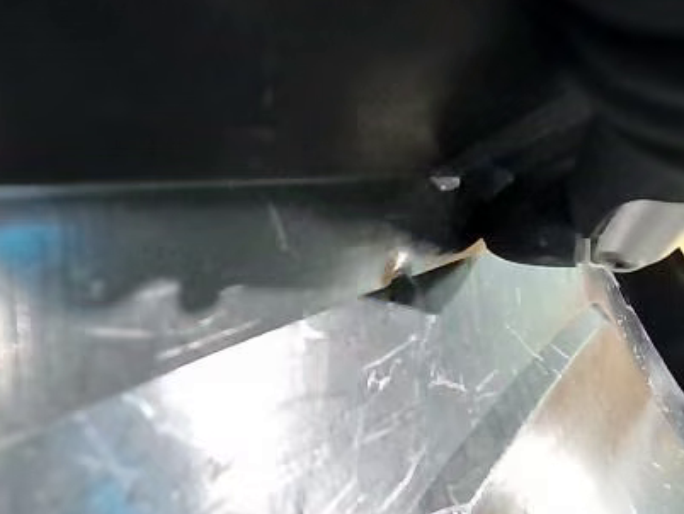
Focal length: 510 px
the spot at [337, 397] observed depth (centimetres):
8.8
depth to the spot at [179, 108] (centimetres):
6.0
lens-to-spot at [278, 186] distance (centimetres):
8.8
